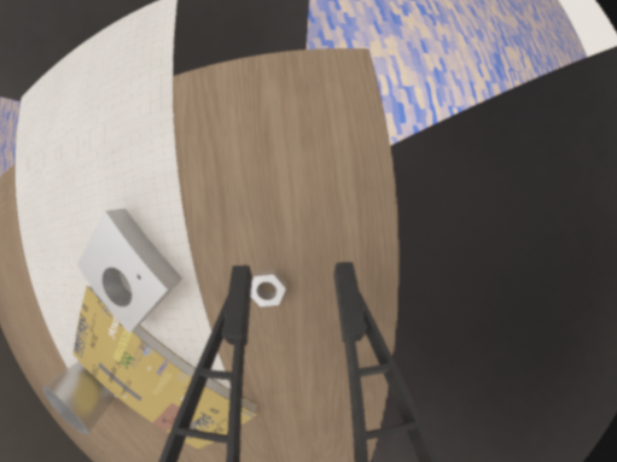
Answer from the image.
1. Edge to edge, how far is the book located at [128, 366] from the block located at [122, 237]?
Around 1cm.
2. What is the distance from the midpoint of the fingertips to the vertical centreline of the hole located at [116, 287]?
Around 16cm.
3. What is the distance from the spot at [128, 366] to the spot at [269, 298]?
Around 20cm.
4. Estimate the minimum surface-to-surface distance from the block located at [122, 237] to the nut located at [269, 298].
Around 6cm.
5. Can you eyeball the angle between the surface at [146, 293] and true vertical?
Around 90°.
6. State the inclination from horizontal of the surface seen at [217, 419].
Around 0°.
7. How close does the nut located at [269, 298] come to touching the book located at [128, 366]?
Around 12cm.
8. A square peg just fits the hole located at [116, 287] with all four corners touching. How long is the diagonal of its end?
Around 4cm.
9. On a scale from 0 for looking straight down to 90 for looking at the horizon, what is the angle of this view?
Around 10°.
